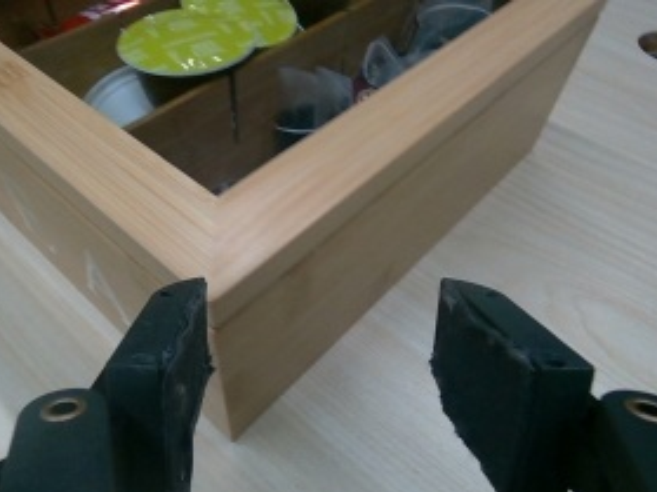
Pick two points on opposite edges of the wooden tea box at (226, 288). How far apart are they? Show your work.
Real size ≈ 12.9 cm
Endpoints: (226, 71), (226, 431)
Apparent size = 431 − 71 = 360 px
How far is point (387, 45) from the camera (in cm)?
23.1
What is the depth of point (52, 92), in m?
0.159
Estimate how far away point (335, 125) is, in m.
0.153
